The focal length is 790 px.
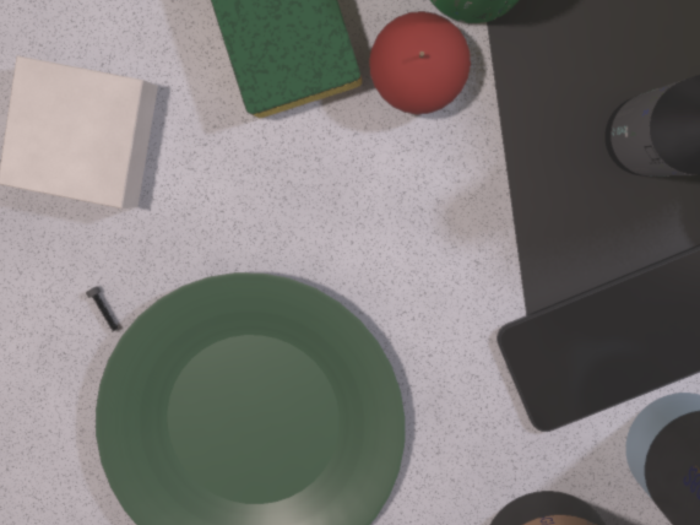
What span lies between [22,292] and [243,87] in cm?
21.2

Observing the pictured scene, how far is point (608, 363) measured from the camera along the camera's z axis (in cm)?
52.0

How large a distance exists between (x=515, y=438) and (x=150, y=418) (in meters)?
0.248

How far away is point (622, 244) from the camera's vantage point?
1.704 ft

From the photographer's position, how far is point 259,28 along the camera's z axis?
0.482m

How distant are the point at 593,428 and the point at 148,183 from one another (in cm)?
34.1

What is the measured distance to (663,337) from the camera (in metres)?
0.516

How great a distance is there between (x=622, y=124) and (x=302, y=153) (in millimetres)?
202

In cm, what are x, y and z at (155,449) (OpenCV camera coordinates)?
(-13.3, 12.7, 54.2)

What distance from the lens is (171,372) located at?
1.766 ft

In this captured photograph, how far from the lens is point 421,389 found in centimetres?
53.7

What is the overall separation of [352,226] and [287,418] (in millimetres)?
138

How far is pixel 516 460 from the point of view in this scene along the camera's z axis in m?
0.538

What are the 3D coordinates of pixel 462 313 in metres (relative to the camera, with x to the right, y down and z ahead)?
(0.075, 0.034, 0.530)

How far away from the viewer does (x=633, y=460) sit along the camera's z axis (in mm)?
517

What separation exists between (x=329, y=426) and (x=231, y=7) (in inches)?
10.95

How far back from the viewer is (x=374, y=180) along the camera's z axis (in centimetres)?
52.4

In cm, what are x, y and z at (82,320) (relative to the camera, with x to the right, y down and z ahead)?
(-18.3, 4.0, 54.4)
